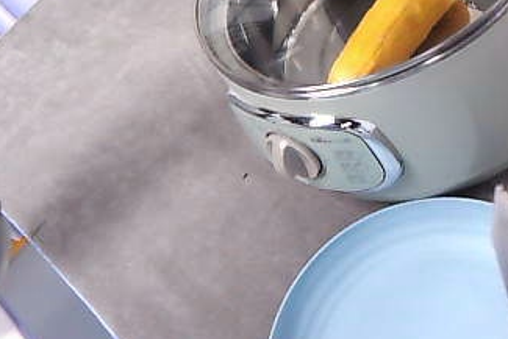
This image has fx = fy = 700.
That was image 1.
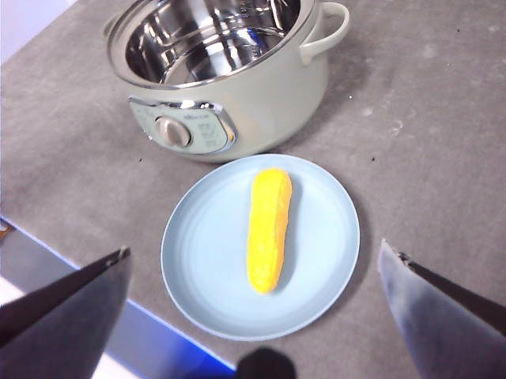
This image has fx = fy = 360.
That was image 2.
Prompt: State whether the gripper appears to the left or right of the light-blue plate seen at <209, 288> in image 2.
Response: right

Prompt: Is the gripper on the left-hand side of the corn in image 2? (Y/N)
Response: Y

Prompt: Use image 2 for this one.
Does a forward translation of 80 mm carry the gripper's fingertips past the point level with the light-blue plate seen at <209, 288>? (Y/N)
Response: N

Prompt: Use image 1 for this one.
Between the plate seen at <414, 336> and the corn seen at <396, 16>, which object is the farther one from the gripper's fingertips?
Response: corn

